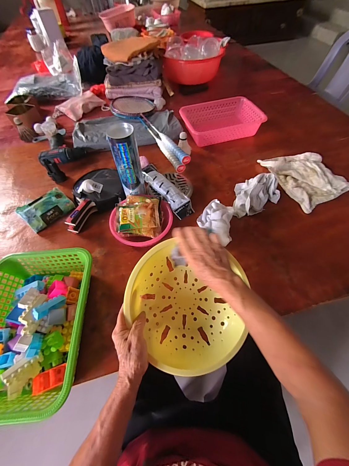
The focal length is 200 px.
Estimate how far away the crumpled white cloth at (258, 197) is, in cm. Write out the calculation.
Edges: (232, 205), (277, 185)
Real size ~ 15.0 cm
Size in the image = sqrt((277 - 232)**2 + (205 - 185)**2) = 49 px
Depth = focal length * real size / size in the image = 200 * 15.0 / 49 = 61.2 cm
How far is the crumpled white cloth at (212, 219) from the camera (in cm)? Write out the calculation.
Edges: (199, 216), (231, 241)
Real size ~ 11.7 cm
Size in the image = sqrt((231 - 199)**2 + (241 - 216)**2) = 41 px
Depth = focal length * real size / size in the image = 200 * 11.7 / 41 = 57.1 cm
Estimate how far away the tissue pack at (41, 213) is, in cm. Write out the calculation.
Edges: (25, 222), (66, 196)
Real size ~ 14.8 cm
Size in the image = sqrt((66 - 25)**2 + (222 - 196)**2) = 49 px
Depth = focal length * real size / size in the image = 200 * 14.8 / 49 = 60.4 cm
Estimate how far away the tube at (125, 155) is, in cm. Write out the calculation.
Edges: (118, 122), (134, 195)
Real size ~ 20.3 cm
Size in the image = sqrt((134 - 118)**2 + (195 - 122)**2) = 75 px
Depth = focal length * real size / size in the image = 200 * 20.3 / 75 = 54.1 cm
